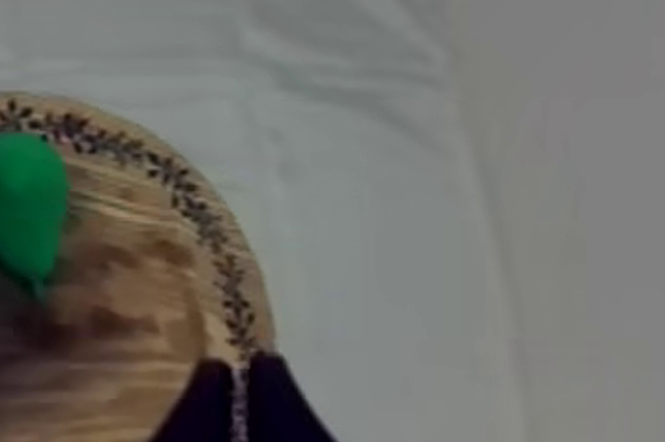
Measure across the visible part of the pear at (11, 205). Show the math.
Actual size: about 7.5 cm
Endpoints: (7, 268), (16, 131)
Apparent size = sqrt((16 - 7)^2 + (268 - 131)^2) = 137 px
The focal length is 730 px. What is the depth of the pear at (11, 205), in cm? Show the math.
Distance from the camera = focal length * actual size / apparent size = 730 * 7.5 / 137 = 40.0 cm
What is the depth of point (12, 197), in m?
0.36
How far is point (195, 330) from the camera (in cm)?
45.0
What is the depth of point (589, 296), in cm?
54.2
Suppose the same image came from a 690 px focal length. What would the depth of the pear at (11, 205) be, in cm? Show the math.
Distance from the camera = focal length * actual size / apparent size = 690 * 7.5 / 137 = 37.8 cm
